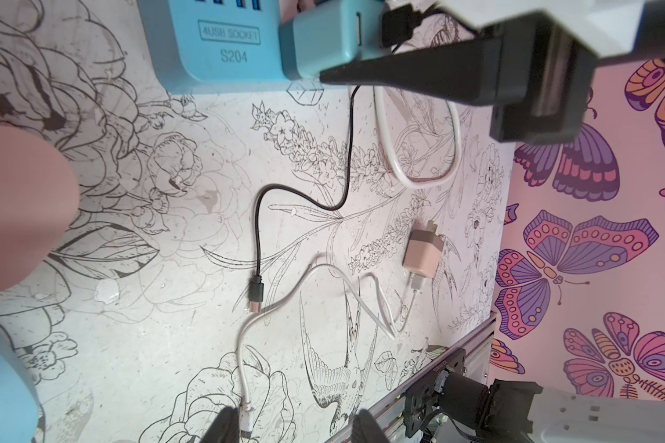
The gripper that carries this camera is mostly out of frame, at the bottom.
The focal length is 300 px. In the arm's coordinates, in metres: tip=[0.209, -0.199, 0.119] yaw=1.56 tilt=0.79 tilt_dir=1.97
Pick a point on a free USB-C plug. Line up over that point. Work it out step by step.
Free USB-C plug: at (256, 292)
Going straight down, the gripper lands at: (171, 323)
Gap right in the image ~ 0.056 m
Gap up in the image ~ 0.009 m
Image right, in the arm's axes = (cos(yaw), sin(yaw)) = (cos(1.56), sin(1.56)) = (0.011, 1.000)
Image up, in the arm's axes = (-sin(yaw), cos(yaw)) = (-1.000, 0.011)
Move = gap right * image right + gap up * image up = 0.056 * (0.011, 1.000) + 0.009 * (-1.000, 0.011) = (-0.008, 0.056) m
Target = tip + move = (0.209, -0.199) + (-0.008, 0.056) = (0.201, -0.143) m
Distance to move = sqrt((-0.008)**2 + 0.056**2) = 0.057 m
Lined up before the move (within 0.02 m)? 0.057 >= 0.02, so no
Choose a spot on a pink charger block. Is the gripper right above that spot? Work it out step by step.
Pink charger block: at (421, 256)
Going straight down, the gripper lands at: (171, 323)
Gap right in the image ~ 0.270 m
Gap up in the image ~ 0.008 m
Image right, in the arm's axes = (cos(yaw), sin(yaw)) = (cos(1.56), sin(1.56)) = (0.011, 1.000)
Image up, in the arm's axes = (-sin(yaw), cos(yaw)) = (-1.000, 0.011)
Move = gap right * image right + gap up * image up = 0.270 * (0.011, 1.000) + 0.008 * (-1.000, 0.011) = (-0.005, 0.270) m
Target = tip + move = (0.209, -0.199) + (-0.005, 0.270) = (0.204, 0.071) m
Distance to move = sqrt((-0.005)**2 + 0.270**2) = 0.270 m
Lined up (within 0.02 m)? 0.270 >= 0.02, so no
